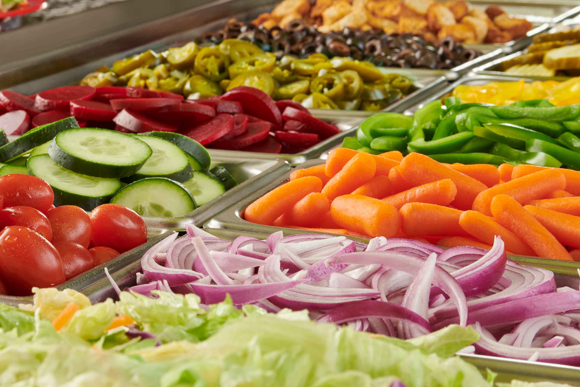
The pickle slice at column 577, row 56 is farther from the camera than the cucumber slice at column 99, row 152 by 22 cm.
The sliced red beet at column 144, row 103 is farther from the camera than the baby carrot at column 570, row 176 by 12 cm.
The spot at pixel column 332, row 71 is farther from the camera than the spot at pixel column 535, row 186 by 25 cm.
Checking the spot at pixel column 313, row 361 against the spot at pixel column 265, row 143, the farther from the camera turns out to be the spot at pixel column 265, row 143.
